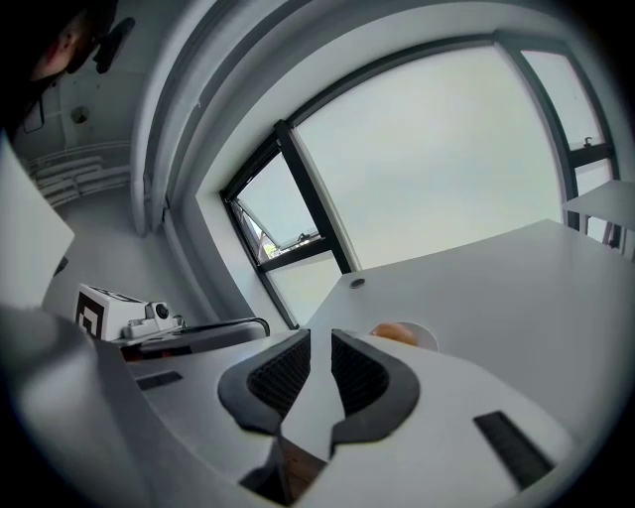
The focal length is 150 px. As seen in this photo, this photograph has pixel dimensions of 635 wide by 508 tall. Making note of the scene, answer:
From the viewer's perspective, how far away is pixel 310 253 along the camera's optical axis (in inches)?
43.38

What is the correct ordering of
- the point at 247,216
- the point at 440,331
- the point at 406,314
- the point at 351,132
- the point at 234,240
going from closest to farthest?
the point at 440,331 < the point at 406,314 < the point at 351,132 < the point at 234,240 < the point at 247,216

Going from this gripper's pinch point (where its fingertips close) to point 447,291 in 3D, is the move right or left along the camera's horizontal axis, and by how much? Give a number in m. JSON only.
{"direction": "right", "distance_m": 0.312}

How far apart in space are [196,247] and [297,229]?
4.024ft

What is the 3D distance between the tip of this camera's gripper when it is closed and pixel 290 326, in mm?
1684

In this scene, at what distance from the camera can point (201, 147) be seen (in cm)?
85.3

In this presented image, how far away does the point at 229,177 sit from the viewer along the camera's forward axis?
116.0 cm

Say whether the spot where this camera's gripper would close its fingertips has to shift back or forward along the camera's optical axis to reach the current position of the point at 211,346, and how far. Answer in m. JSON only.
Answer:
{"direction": "back", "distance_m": 0.022}

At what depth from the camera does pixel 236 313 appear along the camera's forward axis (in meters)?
1.55

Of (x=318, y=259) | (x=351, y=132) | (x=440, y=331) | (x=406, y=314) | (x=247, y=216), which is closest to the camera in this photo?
(x=440, y=331)

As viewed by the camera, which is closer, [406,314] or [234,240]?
[406,314]

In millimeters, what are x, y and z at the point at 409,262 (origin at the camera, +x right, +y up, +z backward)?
(331, -33, -499)

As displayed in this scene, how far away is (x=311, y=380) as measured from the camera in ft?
0.78

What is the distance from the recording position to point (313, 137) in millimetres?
841

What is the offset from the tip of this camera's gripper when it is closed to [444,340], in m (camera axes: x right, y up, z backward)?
(0.222, -0.096, -0.081)

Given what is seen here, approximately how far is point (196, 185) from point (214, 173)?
24.7cm

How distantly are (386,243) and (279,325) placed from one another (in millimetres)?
1326

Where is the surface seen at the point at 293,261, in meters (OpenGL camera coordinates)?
(-0.210, -0.065, -1.219)

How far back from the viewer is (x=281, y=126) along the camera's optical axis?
806 mm

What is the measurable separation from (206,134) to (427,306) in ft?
5.08

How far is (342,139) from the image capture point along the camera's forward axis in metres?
0.77

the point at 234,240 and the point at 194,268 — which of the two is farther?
the point at 194,268

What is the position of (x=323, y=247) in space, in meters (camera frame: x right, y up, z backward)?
(0.036, 0.041, -1.020)

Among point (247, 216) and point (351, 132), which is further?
point (247, 216)

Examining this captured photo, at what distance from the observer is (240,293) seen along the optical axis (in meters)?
1.27

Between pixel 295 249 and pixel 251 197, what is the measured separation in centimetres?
71.4

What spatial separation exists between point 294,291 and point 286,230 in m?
0.61
